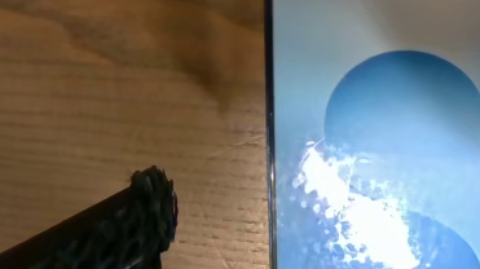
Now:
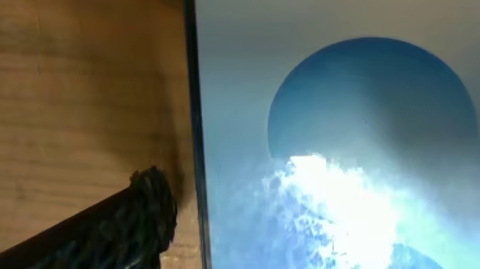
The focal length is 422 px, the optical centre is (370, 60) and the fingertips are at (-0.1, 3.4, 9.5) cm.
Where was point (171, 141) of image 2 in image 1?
[247, 135]
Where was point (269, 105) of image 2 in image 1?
[326, 104]
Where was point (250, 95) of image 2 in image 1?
[311, 95]
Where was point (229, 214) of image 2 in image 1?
[292, 191]
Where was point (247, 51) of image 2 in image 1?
[310, 63]
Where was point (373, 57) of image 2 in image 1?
[407, 65]
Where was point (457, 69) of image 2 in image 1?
[470, 75]
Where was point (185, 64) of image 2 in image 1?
[263, 73]
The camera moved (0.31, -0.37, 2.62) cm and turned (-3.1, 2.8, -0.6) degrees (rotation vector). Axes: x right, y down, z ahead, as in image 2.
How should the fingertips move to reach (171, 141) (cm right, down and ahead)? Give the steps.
Same point in image 1: (247, 135)
Lens distortion: small
Corrected for the turn = (247, 135) rotated by (3.1, -2.8, 0.6) degrees = (225, 111)
Parallax in x = 225 - 171 = 54 px
Pixels from centre = 225 - 370 = -145 px
Depth = (focal length · move right - pixels from centre · move ahead) / parallax = (422 · 0.31 - (-145) · 2.62) / 54 = (130.82 - (-379.9)) / 54 = 510.72 / 54 = 9.5 cm
Right of the camera = (x - centre x) · depth / focal length = (171 - 370) · 9.5 / 422 = -4.5 cm
Down from the camera = (y - centre y) · depth / focal length = (141 - 60) · 9.5 / 422 = 1.8 cm
From the fingertips = (right, down, depth) - fingertips = (-4.5, 1.8, 9.5) - (-0.1, 3.4, 9.5) = (-4.4, -1.6, 0.0) cm
Between the fingers? maybe
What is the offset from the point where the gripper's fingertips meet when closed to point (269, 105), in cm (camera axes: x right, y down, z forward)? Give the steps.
Same point in image 1: (326, 104)
Lens distortion: small
Corrected for the turn = (326, 104) rotated by (3.1, -2.8, 0.6) degrees = (305, 81)
Parallax in x = 305 - 269 = 36 px
Pixels from centre = 305 - 370 = -65 px
Depth = (focal length · move right - pixels from centre · move ahead) / parallax = (422 · 0.31 - (-65) · 2.62) / 36 = (130.82 - (-170.3)) / 36 = 301.12 / 36 = 8.4 cm
Right of the camera = (x - centre x) · depth / focal length = (269 - 370) · 8.4 / 422 = -2.0 cm
Down from the camera = (y - centre y) · depth / focal length = (105 - 60) · 8.4 / 422 = 0.9 cm
From the fingertips = (right, down, depth) - fingertips = (-2.0, 0.9, 8.4) - (-0.1, 3.4, 9.5) = (-1.9, -2.5, -1.1) cm
Between the fingers? no
